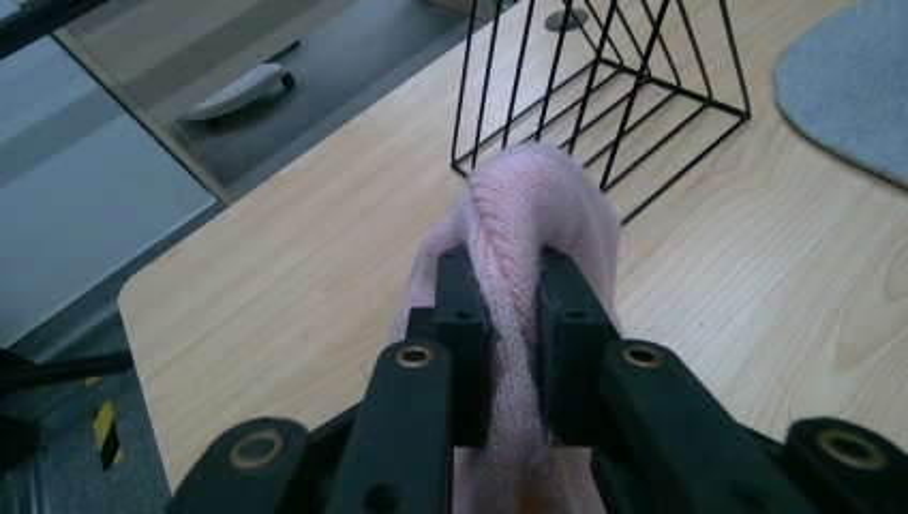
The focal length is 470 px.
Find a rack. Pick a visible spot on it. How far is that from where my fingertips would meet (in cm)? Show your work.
Where the fingertips would meet: at (494, 287), depth ≈ 11.4 cm
Rack: at (615, 86), depth ≈ 43.0 cm
Ahead = object depth - fingertip depth = 43.0 - 11.4 = 31.6 cm
Right of the fingertips ≈ 14.0 cm
Down from the fingertips ≈ -16.6 cm
Distance = sqrt(ahead^2 + right^2 + down^2) = sqrt(31.6^2 + 14.0^2 + (-16.6)^2) = 38.3 cm
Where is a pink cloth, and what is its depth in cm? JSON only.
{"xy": [532, 206], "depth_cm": 10.6}
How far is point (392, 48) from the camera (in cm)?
177.9
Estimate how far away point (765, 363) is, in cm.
26.2
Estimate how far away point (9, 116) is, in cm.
101.6
